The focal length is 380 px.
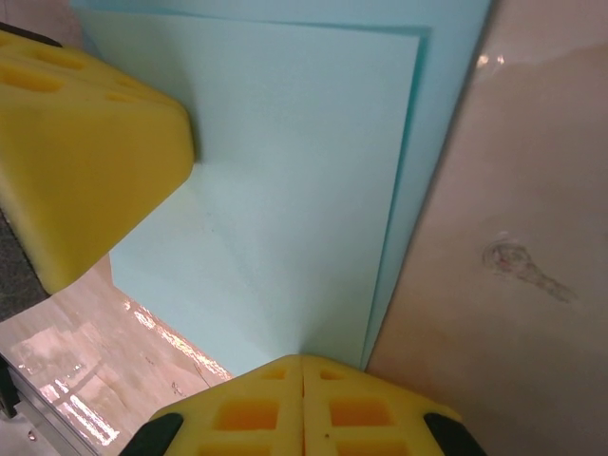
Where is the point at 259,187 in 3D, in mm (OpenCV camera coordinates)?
(-9, -9, 80)

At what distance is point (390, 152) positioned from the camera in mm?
62

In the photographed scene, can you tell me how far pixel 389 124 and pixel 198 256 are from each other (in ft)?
0.21

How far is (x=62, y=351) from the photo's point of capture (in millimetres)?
199

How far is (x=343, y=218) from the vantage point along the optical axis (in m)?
0.07

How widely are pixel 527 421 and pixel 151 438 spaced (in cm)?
6.3

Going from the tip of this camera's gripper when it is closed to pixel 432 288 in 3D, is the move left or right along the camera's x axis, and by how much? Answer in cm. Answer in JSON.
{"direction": "right", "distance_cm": 2.2}

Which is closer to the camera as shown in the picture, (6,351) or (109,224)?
(109,224)

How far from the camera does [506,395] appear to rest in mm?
66

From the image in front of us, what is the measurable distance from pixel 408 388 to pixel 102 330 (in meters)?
0.13

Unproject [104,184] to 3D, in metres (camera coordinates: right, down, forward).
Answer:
(-0.034, -0.008, 0.064)

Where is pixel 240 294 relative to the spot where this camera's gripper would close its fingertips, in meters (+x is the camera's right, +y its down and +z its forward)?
(-0.017, -0.019, 0.003)

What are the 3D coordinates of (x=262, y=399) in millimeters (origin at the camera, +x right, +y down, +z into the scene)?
(-8, 31, 70)

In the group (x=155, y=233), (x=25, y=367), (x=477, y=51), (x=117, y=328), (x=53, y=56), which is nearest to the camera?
(x=477, y=51)

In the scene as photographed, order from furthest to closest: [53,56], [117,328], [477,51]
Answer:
[117,328]
[53,56]
[477,51]

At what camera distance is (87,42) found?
9.4cm

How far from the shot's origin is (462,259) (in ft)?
0.20

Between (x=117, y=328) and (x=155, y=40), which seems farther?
(x=117, y=328)

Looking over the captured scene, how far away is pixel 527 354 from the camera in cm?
6.1

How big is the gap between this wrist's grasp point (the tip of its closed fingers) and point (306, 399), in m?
0.03

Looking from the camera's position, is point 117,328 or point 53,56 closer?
point 53,56

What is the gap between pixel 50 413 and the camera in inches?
10.46

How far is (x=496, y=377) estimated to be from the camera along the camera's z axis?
66 mm

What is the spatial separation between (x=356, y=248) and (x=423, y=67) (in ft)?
0.11

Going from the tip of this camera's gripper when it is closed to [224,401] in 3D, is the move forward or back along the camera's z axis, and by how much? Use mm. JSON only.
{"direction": "back", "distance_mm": 25}

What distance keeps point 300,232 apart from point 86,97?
0.147 ft
